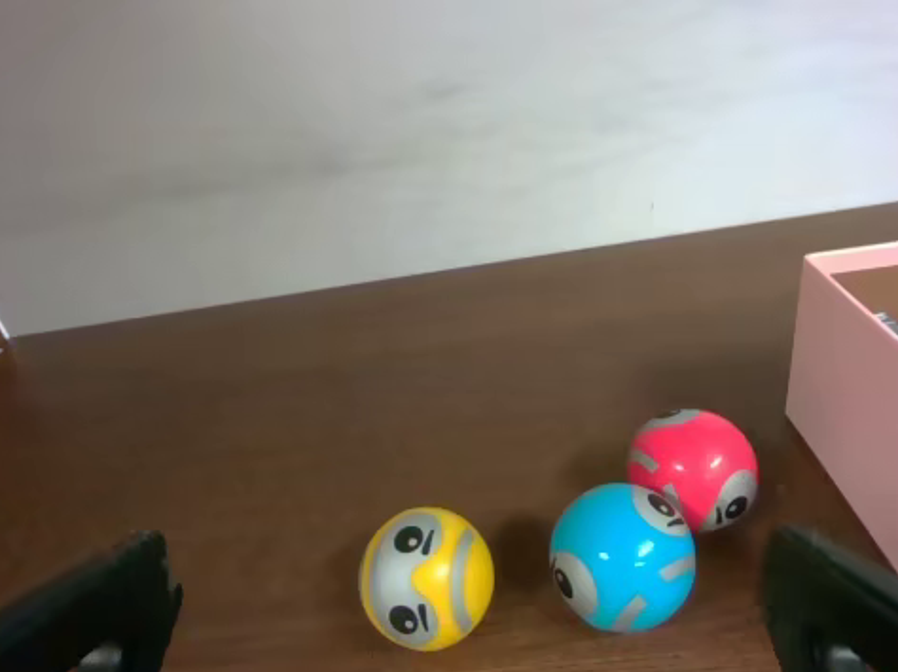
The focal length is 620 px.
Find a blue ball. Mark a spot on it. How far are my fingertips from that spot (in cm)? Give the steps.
Where the fingertips would meet: at (467, 559), depth ≈ 9.5 cm
Blue ball: at (620, 557), depth ≈ 23.3 cm
Ahead = object depth - fingertip depth = 23.3 - 9.5 = 13.8 cm
Right of the fingertips ≈ 5.6 cm
Down from the fingertips ≈ 4.8 cm
Distance = √(ahead² + right² + down²) = √(13.8² + 5.6² + 4.8²) = 15.6 cm
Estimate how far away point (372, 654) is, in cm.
27.0
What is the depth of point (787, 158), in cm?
57.6
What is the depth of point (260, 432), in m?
0.435
